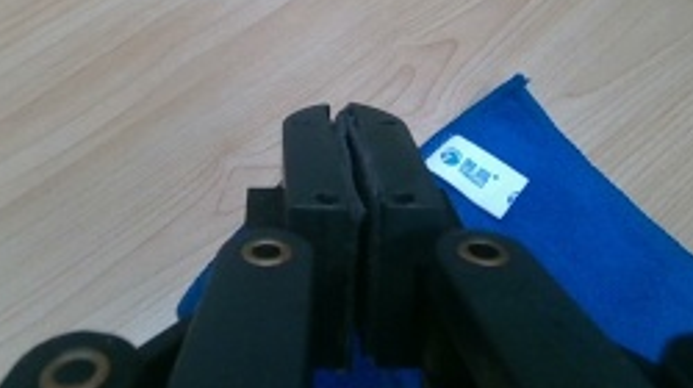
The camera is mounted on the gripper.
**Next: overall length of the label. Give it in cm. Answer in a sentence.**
Based on the photo, the length of the label is estimated at 3.4 cm.

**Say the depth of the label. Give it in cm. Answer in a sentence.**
The image puts the label at a depth of 23.0 cm.

